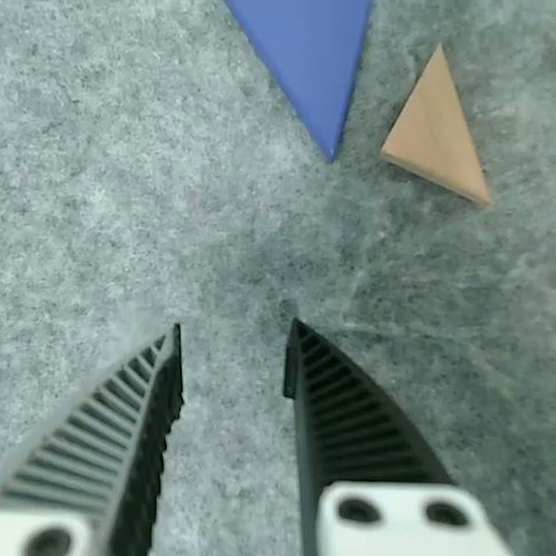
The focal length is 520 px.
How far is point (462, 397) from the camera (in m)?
0.148
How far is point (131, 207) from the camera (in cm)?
16.0
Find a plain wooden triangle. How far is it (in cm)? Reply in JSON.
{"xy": [439, 132], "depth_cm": 14.3}
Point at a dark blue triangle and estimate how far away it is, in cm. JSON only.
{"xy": [312, 52], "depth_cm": 14.7}
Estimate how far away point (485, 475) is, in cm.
14.6
